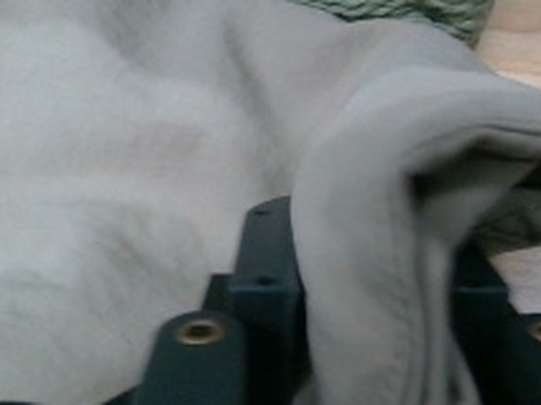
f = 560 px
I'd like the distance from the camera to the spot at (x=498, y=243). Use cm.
9.0 cm
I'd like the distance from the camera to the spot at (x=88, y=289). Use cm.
9.8 cm
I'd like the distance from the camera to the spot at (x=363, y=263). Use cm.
7.4 cm
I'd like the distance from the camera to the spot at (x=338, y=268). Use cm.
7.4 cm
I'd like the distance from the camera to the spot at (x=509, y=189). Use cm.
8.1 cm
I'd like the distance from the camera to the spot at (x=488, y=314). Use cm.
7.3 cm
